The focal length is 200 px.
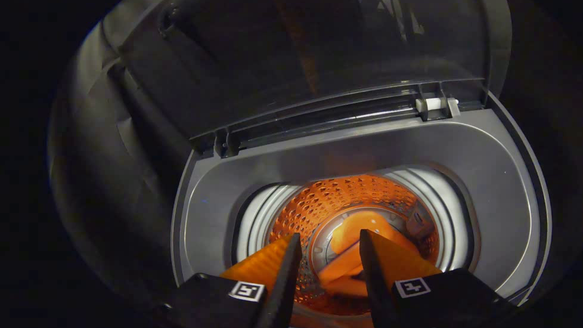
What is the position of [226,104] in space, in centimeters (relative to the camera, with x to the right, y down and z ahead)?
(-8.4, -8.3, 22.5)

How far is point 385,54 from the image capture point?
0.139 meters

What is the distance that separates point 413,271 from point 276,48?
0.228m

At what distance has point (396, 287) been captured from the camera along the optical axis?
0.057 meters

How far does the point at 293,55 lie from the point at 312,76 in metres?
0.032

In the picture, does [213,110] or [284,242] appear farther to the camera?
[213,110]

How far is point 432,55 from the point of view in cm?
12.1

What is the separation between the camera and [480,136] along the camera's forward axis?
0.099 m

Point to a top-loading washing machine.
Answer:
[360, 145]

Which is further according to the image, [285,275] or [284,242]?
[284,242]

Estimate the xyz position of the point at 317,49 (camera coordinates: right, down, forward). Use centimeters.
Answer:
(1.9, -12.4, 15.5)

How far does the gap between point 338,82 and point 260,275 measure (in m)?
0.195

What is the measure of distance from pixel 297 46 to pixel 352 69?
6.0 centimetres

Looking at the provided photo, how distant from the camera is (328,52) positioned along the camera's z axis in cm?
15.5

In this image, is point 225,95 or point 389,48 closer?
point 389,48

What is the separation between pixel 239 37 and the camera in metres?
0.156

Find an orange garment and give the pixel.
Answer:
(354, 240)

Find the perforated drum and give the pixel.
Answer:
[349,198]

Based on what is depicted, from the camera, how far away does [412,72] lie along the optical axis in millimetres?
144

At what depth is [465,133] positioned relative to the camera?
4.30 inches
